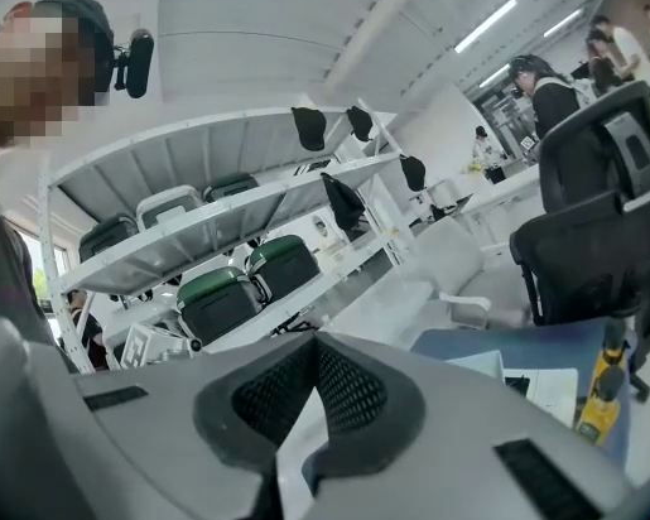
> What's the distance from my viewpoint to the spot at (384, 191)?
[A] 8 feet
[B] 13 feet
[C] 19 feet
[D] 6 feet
D
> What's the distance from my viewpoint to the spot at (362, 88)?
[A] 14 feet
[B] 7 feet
B
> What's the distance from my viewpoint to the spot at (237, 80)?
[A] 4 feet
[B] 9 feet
A
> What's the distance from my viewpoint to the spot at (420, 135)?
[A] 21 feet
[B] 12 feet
B
